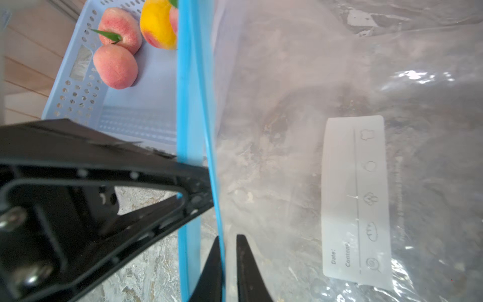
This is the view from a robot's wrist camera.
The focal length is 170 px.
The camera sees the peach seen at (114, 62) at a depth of 30.4 centimetres.
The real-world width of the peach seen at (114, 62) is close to 6.7 centimetres.
